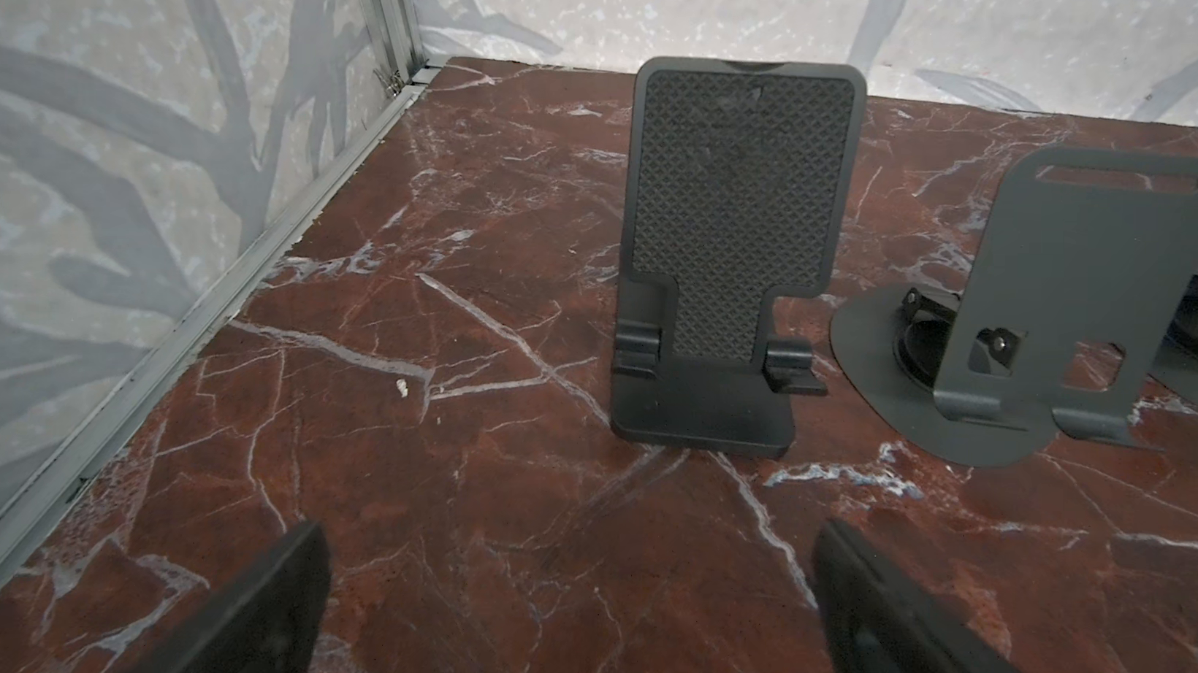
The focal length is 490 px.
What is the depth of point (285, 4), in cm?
34.1
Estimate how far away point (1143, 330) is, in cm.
14.9
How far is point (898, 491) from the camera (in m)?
0.177
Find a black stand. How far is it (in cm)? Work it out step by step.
Position in the image: (746, 133)
Edges: (716, 450), (752, 64)
Size in pixels = sqrt((752 - 716)^2 + (450 - 64)^2) = 388 px
Real size ≈ 12.7 cm
Depth = focal length * real size / size in pixels = 490 * 12.7 / 388 = 16.0 cm
